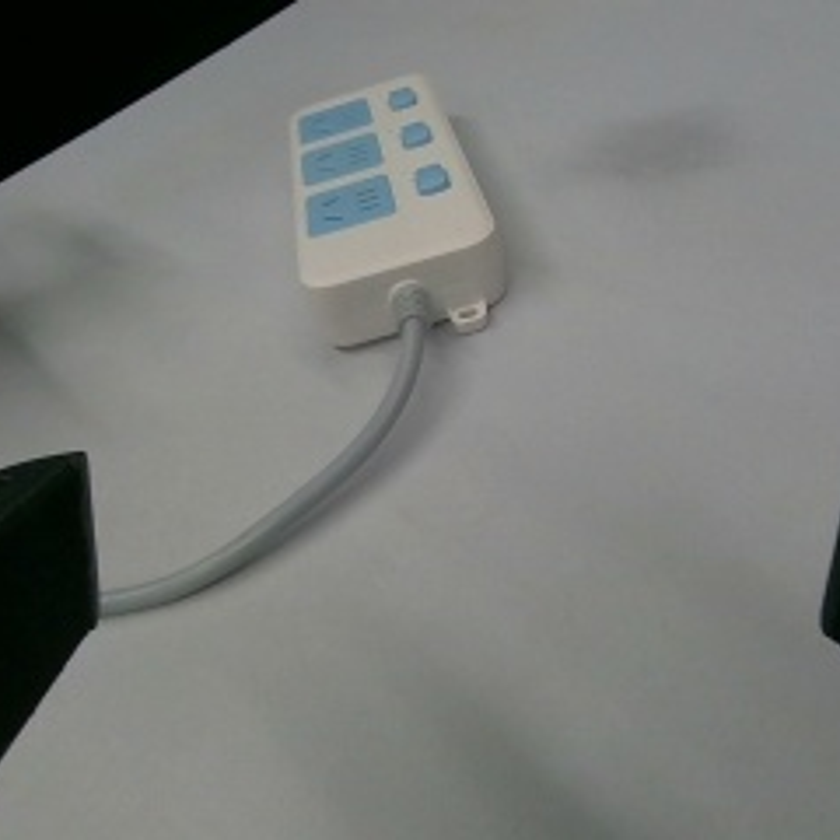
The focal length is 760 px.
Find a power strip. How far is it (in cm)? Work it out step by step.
Location: (393, 218)
Edge pixels: (298, 245), (476, 192)
Size in the image = sqrt((476 - 298)**2 + (245 - 192)**2) = 186 px
Actual size ~ 6.6 cm
Distance = focal length * actual size / size in the image = 760 * 6.6 / 186 = 27.0 cm
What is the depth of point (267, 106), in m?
0.457
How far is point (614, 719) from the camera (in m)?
0.166
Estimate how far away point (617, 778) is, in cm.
15.8
